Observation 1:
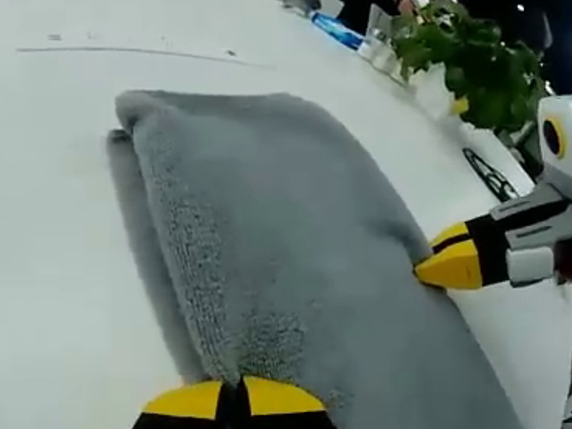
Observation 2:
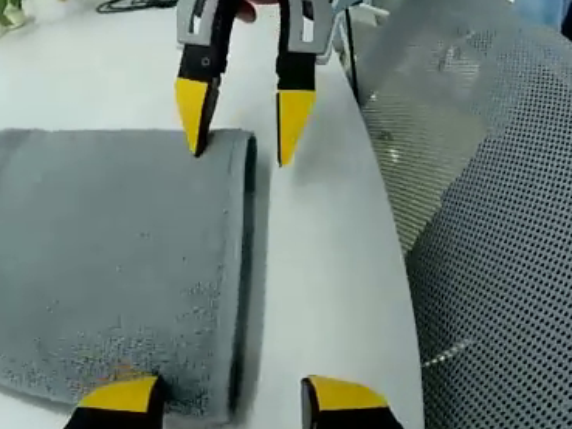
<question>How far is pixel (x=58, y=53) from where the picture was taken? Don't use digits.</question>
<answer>Thirty-six centimetres</answer>
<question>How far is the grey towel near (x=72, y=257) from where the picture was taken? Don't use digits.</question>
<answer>Fourteen centimetres</answer>
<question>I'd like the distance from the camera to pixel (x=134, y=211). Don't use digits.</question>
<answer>Seventeen centimetres</answer>
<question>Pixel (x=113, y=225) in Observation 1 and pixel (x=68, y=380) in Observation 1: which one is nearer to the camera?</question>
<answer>Pixel (x=68, y=380) in Observation 1</answer>
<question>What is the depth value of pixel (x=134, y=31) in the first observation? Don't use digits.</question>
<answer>Thirty centimetres</answer>
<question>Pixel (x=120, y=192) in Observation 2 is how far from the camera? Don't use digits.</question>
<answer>Seventeen centimetres</answer>
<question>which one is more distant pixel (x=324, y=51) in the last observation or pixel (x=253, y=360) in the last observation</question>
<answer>Pixel (x=324, y=51) in the last observation</answer>
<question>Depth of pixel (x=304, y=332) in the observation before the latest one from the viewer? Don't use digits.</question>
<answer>Thirteen centimetres</answer>
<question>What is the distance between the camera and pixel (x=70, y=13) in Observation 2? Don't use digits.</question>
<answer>Fifty-three centimetres</answer>
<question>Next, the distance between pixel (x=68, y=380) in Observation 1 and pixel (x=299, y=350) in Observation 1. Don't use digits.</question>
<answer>Nine centimetres</answer>
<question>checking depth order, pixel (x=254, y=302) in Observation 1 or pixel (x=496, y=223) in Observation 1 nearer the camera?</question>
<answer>Pixel (x=254, y=302) in Observation 1</answer>
